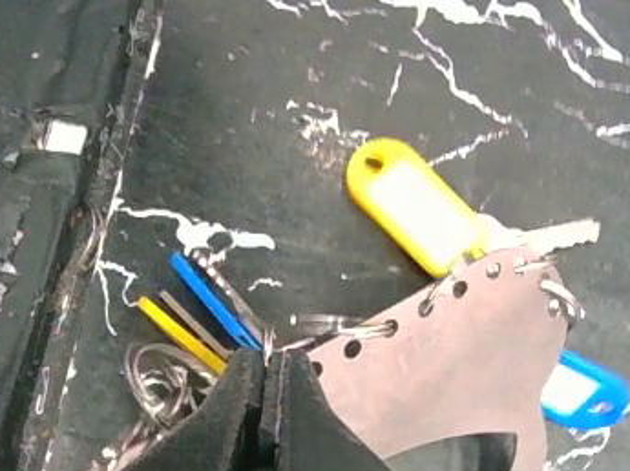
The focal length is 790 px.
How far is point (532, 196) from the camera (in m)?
0.244
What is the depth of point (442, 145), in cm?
24.1
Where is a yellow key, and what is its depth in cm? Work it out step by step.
Position in the image: (397, 188)
Opposite edges: (389, 233), (440, 181)
Size in pixels = √((440 − 389)² + (233 − 181)²) = 73 px
True size ≈ 2.1 cm
Distance from the camera = focal length × true size ÷ size in pixels = 790 × 2.1 ÷ 73 = 22.7 cm
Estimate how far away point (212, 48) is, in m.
0.233
